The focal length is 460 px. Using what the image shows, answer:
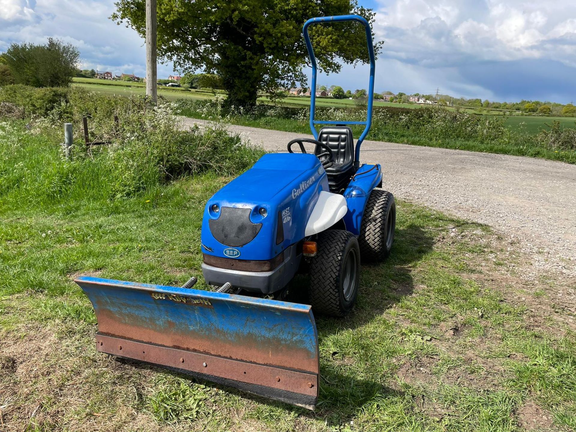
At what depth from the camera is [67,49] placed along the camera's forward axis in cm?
2136

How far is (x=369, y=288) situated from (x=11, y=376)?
2747mm

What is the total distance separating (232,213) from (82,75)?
213ft

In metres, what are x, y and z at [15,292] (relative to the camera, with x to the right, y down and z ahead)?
(-2.25, 0.63, 3.77)

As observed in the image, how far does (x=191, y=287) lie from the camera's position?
10.8 feet

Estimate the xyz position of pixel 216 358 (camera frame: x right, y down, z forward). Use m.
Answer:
(-0.41, 0.82, 2.63)

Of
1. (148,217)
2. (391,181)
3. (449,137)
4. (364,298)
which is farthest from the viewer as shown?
(449,137)

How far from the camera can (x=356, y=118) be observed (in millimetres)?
16719

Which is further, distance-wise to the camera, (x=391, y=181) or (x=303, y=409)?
(x=391, y=181)

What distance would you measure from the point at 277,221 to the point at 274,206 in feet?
0.32

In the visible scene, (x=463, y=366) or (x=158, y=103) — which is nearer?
(x=463, y=366)

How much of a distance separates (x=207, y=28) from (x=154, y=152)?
15.7 meters

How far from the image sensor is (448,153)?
1296cm

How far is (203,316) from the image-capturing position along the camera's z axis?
2.61 m

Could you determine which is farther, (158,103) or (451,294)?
(158,103)

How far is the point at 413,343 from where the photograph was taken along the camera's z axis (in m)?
3.21

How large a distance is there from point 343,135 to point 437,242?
1.80 meters

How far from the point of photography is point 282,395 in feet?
8.11

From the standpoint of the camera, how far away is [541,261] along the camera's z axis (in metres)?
4.93

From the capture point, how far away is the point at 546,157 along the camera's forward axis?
12852 mm

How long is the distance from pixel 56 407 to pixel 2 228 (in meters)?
3.41

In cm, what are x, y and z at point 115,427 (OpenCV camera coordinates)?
(-91, 111, 240)

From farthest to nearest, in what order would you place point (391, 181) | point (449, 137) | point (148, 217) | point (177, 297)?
point (449, 137) > point (391, 181) > point (148, 217) > point (177, 297)
